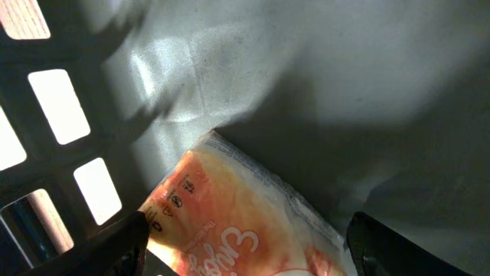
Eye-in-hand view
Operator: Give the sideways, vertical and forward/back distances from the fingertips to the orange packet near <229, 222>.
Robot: 5 millimetres to the left / 9 millimetres up / 7 millimetres back
